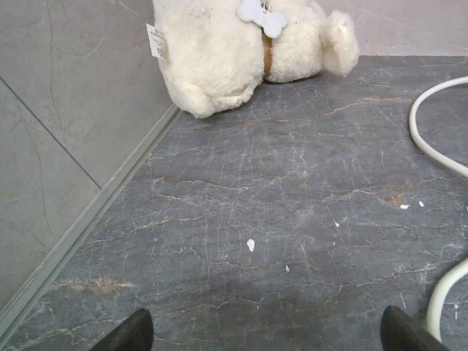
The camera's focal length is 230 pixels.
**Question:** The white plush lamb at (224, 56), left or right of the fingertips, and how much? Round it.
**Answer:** Roughly 4 centimeters left.

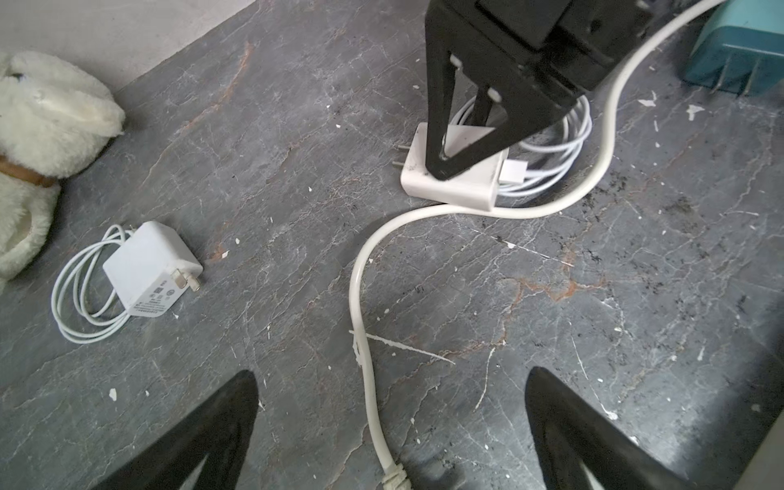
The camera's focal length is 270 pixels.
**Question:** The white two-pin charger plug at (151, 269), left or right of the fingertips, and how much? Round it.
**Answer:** Roughly 18 centimeters left.

